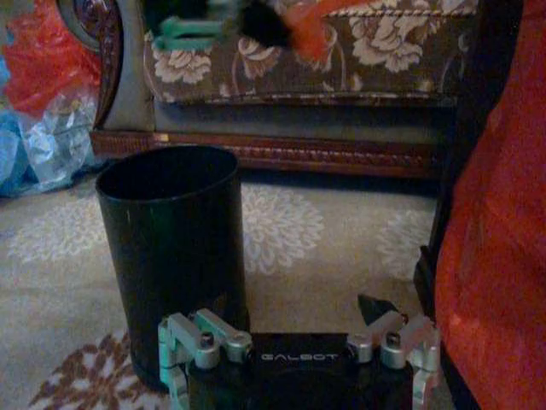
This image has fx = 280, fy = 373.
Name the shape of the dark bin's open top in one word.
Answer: Round
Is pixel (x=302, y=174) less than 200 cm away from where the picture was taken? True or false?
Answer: True.
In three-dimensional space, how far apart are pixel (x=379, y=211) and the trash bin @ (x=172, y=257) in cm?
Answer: About 71.2 cm.
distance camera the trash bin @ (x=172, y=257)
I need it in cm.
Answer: About 38.4 cm.
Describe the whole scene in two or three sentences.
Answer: A black bin stands on a beige carpet with flower designs, in front of a sofa with carved wooden trim. Parts of a gripper marked GALBOT show at the bottom, and a blurry green, black and orange shape is at the top. There is red material on the right, and red and bluish plastic bags are piled on the left.
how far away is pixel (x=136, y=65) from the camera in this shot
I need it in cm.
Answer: About 94.2 cm.
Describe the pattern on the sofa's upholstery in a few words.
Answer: Pale flowers on brown fabric
